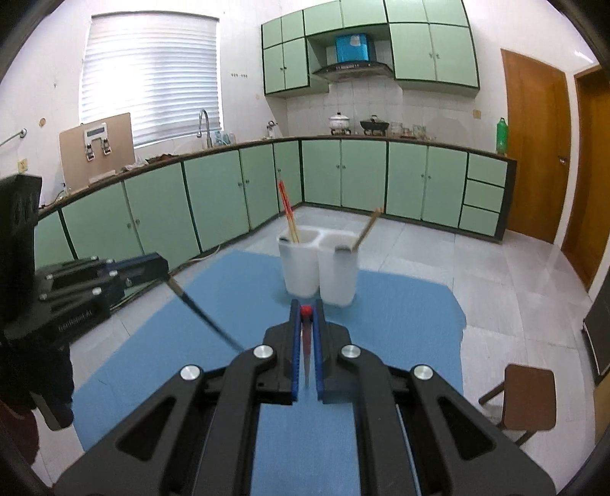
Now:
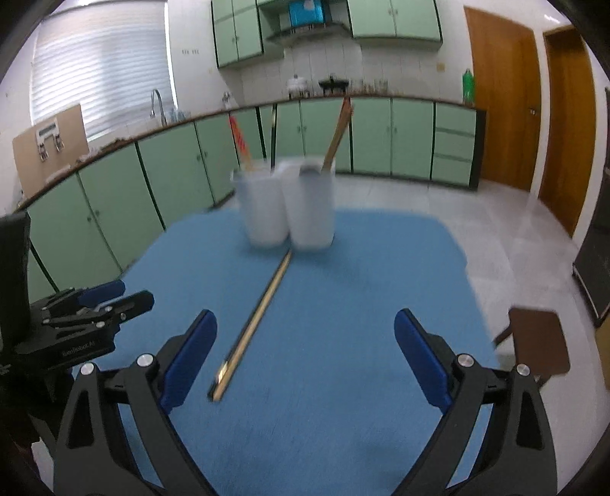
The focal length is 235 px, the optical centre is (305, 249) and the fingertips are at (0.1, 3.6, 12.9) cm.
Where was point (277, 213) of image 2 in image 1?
[312, 274]
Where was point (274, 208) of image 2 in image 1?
[309, 271]
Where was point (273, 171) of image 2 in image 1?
[313, 241]
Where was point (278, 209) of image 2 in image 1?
[313, 271]
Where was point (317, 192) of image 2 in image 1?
[346, 266]
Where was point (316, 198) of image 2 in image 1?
[345, 270]
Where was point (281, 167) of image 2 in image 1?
[321, 239]
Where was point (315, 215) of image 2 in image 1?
[342, 282]
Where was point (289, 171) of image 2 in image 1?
[326, 245]
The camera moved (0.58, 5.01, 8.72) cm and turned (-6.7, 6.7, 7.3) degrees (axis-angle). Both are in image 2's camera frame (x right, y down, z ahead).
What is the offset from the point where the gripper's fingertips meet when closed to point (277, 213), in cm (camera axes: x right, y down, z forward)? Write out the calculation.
Match in image 1: (312, 274)
Lens distortion: small
With the camera's turn undone = (312, 274) rotated by (6.7, -6.7, -7.3) degrees = (286, 247)
Disparity in y = 247 − 213 = 34 px
Pixels from centre = 247 − 249 = -2 px
Depth = (focal length × move down − pixels from centre × move ahead) / disparity = (235 × 5.01 − (-2) × 8.72) / 34 = (1177.35 − (-17.44)) / 34 = 1194.79 / 34 = 35.1 cm
Right of the camera = (x − centre x) × depth / focal length = (277 − 305) × 35.1 / 235 = -4.2 cm
Down from the camera = (y − centre y) × depth / focal length = (213 − 249) × 35.1 / 235 = -5.4 cm
From the fingertips = (right, down, depth) − fingertips = (-4.2, -5.4, 35.1) − (0.1, 3.6, 12.9) = (-4.3, -9.0, 22.2) cm
Between the fingers? no
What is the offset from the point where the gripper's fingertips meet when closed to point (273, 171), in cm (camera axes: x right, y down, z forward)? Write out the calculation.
Match in image 1: (313, 241)
Lens distortion: too large to triangulate
Depth by eye ≈ 30.5 cm
Right of the camera ≈ -4.3 cm
Down from the camera ≈ -10.6 cm
From the fingertips = (right, down, depth) − fingertips = (-4.3, -10.6, 30.5) − (0.1, 3.6, 12.9) = (-4.4, -14.2, 17.6) cm
Between the fingers? no
